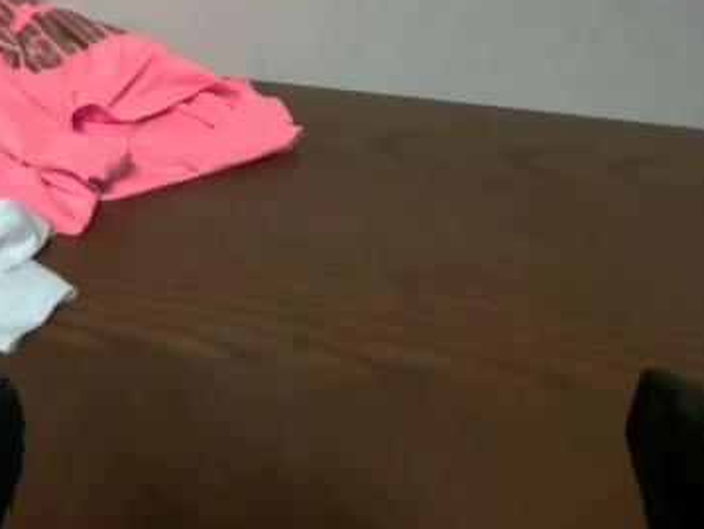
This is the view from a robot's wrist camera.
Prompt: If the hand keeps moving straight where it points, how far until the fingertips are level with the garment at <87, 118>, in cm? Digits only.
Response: 36.8

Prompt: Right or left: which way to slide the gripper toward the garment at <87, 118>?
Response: left

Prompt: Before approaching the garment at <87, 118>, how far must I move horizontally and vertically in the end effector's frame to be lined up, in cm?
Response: 16.6 left, 9.5 down

